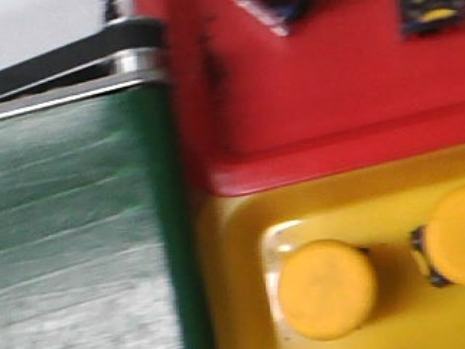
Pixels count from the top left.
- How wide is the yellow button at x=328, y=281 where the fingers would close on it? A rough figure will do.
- 4 cm
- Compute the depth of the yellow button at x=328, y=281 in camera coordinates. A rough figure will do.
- 26 cm
